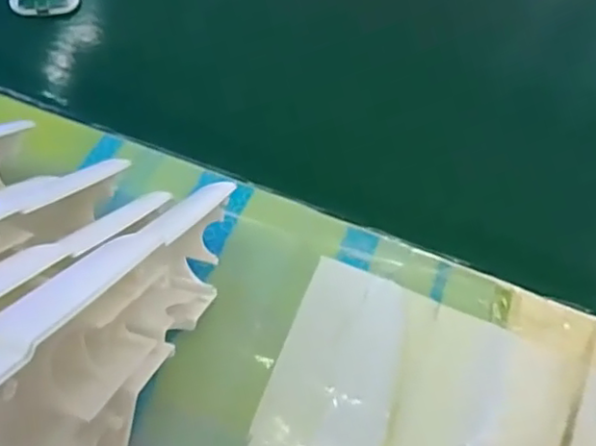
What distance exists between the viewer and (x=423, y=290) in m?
0.351

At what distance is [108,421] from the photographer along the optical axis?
0.221 meters

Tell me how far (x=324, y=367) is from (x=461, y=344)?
0.240 ft

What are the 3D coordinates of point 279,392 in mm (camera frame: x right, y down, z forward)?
(-9, 84, 309)

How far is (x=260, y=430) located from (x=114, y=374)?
0.104 metres

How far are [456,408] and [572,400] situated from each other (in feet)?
0.202

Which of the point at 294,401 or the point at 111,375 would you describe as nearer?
the point at 111,375

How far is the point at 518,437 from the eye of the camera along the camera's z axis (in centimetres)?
31.3

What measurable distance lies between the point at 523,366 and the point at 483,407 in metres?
0.034

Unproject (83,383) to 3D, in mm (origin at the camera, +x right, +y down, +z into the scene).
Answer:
(-71, 53, 203)

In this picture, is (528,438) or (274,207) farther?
(274,207)

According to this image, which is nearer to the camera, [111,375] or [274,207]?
[111,375]

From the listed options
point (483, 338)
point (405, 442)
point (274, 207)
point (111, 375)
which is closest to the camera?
point (111, 375)

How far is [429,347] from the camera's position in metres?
0.329

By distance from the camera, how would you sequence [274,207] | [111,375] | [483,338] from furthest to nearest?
[274,207] > [483,338] > [111,375]

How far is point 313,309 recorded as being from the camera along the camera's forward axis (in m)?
0.333

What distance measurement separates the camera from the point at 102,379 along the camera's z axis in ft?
0.698

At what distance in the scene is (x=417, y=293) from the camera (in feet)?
1.146

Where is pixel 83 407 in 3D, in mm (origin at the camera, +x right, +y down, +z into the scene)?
(-69, 59, 197)

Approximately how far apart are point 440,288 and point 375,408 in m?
0.079

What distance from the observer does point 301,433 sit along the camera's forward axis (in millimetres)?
303

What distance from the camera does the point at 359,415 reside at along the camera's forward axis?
0.309 metres
